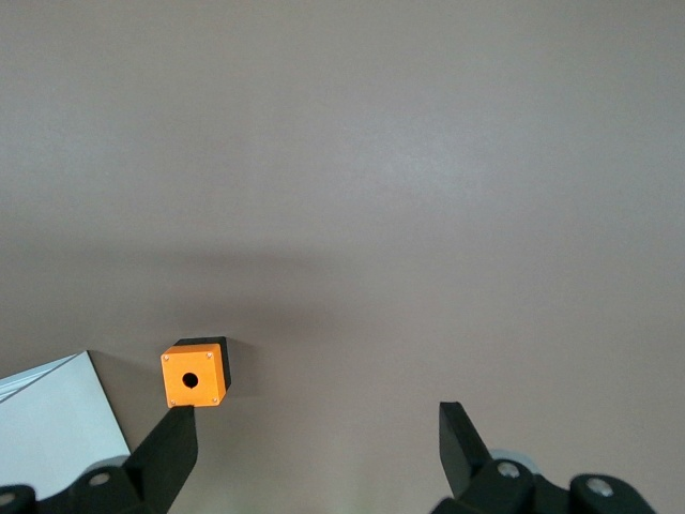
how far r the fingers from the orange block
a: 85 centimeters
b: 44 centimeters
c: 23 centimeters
b: 44 centimeters
